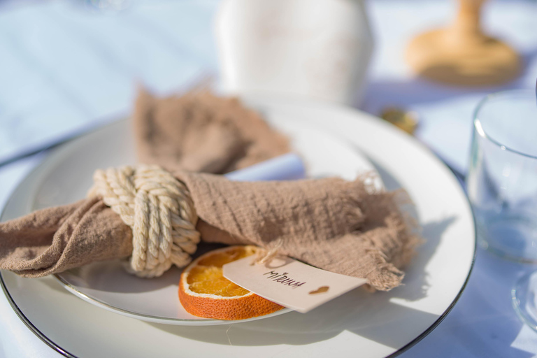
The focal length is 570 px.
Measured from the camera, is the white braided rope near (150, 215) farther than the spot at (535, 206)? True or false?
false
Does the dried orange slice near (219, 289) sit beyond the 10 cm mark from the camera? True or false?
true
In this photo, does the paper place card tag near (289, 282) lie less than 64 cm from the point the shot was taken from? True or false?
true
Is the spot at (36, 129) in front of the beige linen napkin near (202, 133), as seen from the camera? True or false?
false
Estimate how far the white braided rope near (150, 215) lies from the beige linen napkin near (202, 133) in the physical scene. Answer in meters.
roughly 0.124 m
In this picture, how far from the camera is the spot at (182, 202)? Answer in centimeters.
roughly 29.2 cm
